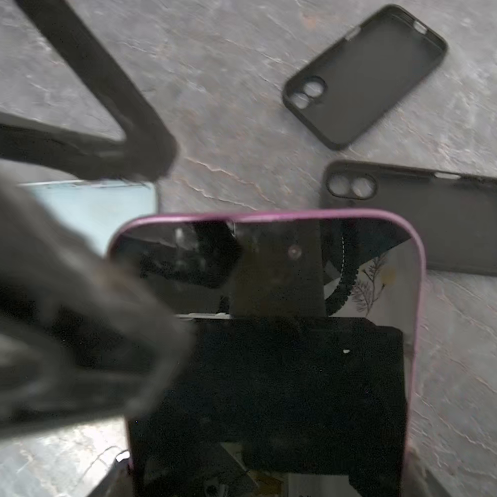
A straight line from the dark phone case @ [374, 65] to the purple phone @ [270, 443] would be 12.6 in long.
